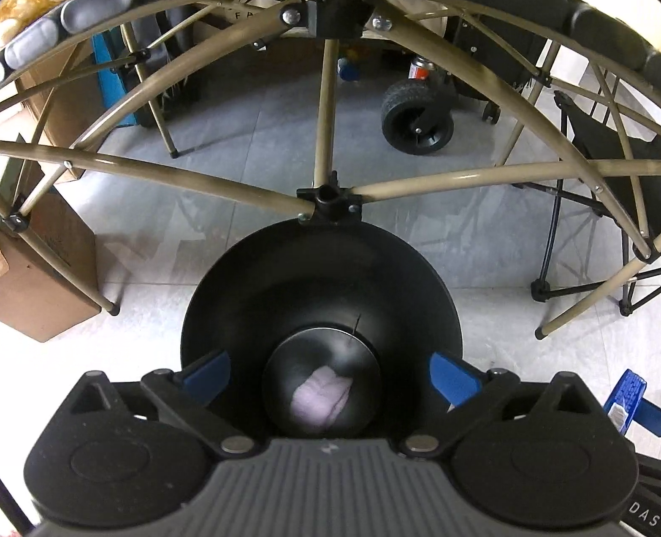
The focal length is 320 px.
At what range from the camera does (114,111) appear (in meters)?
0.153

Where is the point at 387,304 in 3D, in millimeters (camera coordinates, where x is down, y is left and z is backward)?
(40, -63, -344)

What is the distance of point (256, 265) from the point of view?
0.949 ft

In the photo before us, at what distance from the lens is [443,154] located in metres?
0.715

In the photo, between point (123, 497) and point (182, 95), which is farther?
point (182, 95)

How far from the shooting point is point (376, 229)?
264 mm

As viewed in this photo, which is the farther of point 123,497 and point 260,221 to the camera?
point 260,221

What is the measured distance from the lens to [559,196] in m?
0.478

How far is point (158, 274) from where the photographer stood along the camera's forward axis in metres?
0.547

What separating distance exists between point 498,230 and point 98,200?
0.968 m

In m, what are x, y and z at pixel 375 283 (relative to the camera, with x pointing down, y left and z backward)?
(0.015, -0.047, -0.330)

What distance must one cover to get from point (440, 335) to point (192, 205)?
570mm

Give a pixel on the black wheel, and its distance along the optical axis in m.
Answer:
(413, 115), 0.627 m

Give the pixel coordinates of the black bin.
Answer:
[320,288]

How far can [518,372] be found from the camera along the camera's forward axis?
0.468 m

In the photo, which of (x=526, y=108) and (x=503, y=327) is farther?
(x=503, y=327)

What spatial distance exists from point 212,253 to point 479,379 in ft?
1.807

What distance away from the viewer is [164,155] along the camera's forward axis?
70.5cm

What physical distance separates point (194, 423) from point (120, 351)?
54.9cm
